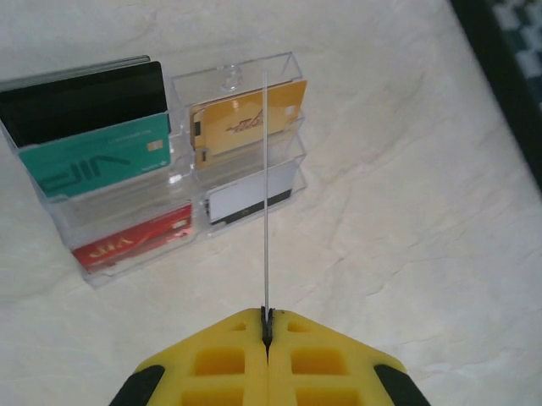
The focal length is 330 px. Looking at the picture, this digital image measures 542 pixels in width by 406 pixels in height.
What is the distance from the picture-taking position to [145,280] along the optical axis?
0.895ft

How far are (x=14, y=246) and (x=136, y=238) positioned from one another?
3.70 inches

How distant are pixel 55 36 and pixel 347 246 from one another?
0.342 m

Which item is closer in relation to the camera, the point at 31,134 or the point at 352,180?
the point at 31,134

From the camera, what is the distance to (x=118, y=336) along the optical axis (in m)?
0.256

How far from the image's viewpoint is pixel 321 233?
33.8 cm

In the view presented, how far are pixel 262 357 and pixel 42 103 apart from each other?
7.30 inches

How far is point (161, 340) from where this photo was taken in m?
0.266

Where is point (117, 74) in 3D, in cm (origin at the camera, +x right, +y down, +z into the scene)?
(-8.6, -7.5, 19.0)

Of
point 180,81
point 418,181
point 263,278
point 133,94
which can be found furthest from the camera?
point 418,181

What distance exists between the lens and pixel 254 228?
316mm

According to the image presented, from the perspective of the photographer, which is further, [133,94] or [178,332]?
[178,332]

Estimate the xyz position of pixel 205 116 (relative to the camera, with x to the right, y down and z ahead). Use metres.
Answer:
(-0.041, -0.059, 0.224)

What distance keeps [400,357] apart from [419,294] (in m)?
0.070

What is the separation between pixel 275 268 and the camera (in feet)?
1.026

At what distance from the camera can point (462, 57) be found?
0.494 meters

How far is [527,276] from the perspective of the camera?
421 millimetres

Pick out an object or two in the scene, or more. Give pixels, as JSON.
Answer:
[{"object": "clear box", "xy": [229, 75]}]
